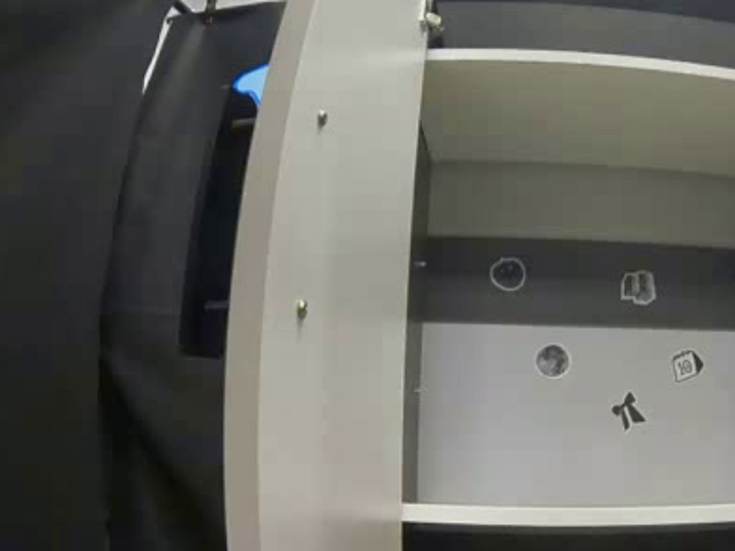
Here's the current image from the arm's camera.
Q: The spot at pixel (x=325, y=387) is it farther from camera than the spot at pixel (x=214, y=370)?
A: no
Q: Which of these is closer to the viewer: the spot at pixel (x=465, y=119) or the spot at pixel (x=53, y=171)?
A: the spot at pixel (x=465, y=119)
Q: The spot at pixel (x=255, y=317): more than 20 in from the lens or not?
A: no
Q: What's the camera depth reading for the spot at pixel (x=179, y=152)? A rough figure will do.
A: ~39 in
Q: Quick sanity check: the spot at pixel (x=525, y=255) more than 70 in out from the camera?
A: no
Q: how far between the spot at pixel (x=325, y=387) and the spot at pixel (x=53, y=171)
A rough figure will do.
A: ~31 in
